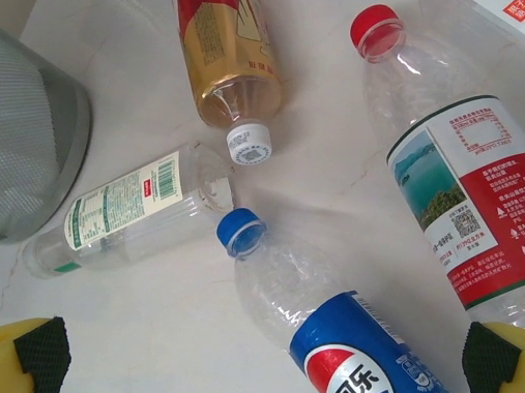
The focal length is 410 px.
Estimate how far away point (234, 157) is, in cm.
28.7
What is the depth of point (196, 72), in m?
0.299
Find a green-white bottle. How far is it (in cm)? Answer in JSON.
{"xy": [128, 211], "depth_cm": 28.1}
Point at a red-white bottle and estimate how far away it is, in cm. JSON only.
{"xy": [480, 205], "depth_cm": 18.4}
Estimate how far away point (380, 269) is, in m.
0.254
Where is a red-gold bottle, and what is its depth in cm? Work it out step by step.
Location: (226, 40)
Endpoints: (187, 67), (269, 48)
Span in pixels = sqrt((269 - 187)^2 + (67 - 48)^2) = 84 px
True span: about 6.3 cm
Depth = focal length * true span / span in pixels = 410 * 6.3 / 84 = 30.8 cm
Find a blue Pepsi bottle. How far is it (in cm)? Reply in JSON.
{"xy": [375, 383], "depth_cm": 18.0}
